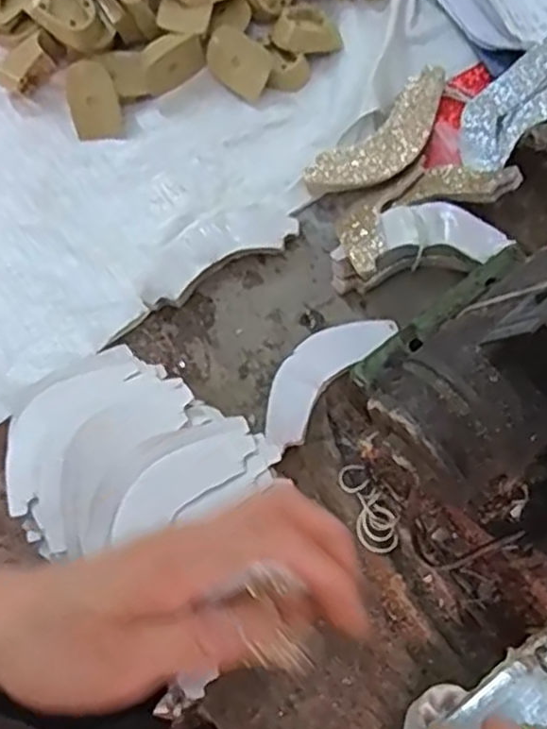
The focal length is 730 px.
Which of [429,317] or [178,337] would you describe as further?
[178,337]

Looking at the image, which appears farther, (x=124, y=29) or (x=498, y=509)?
(x=124, y=29)

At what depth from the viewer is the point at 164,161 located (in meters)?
0.630

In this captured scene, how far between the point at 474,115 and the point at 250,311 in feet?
0.771

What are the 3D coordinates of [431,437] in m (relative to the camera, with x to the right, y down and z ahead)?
(0.084, 0.040, 0.383)

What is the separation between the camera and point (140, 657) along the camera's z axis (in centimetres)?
22.1

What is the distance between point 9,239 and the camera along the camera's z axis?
615mm

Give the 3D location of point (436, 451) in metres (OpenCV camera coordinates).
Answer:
(0.087, 0.047, 0.382)

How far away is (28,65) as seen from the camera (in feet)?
2.091

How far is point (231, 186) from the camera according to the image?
62.0cm

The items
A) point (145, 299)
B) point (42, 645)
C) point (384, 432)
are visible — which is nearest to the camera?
point (42, 645)

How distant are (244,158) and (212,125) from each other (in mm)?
39

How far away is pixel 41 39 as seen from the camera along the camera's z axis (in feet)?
2.111

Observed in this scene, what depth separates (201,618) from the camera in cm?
22.6

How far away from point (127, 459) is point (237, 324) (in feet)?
0.501

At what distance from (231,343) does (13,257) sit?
0.623ft

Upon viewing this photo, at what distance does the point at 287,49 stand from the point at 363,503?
0.386m

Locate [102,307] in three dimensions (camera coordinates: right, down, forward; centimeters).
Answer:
(-13.3, -4.2, 58.8)

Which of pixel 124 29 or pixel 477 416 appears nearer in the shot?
pixel 477 416

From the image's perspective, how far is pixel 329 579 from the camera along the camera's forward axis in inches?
9.36

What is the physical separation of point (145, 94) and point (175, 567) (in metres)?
0.503

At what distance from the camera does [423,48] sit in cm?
64.6

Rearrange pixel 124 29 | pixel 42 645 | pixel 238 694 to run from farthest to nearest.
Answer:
1. pixel 124 29
2. pixel 238 694
3. pixel 42 645
